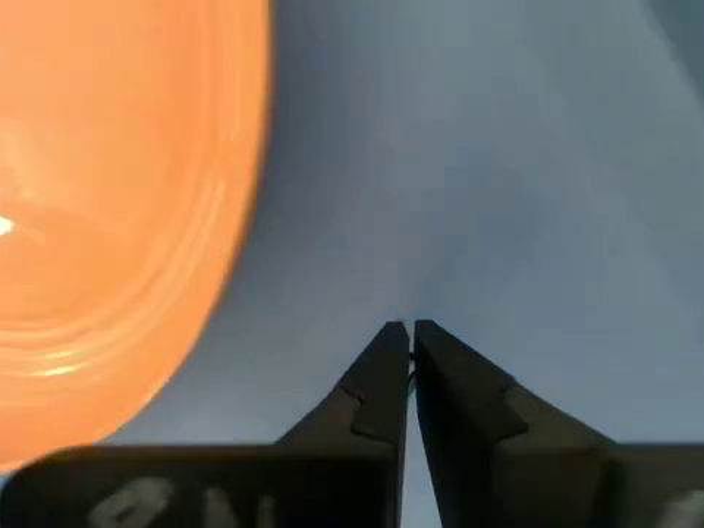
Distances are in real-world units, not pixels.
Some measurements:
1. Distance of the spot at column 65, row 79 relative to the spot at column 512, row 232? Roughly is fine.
Best guess: 0.13 meters.
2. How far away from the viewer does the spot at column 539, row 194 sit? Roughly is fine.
Its depth is about 0.11 meters.
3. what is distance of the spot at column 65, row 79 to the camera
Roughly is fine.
Roughly 0.14 meters from the viewpoint.
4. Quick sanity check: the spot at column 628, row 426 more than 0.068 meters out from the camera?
Yes
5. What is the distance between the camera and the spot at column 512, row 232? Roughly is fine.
That's 0.12 meters.
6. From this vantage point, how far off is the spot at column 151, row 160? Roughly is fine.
Approximately 0.13 meters.
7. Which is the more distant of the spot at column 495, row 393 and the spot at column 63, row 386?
That would be the spot at column 63, row 386.
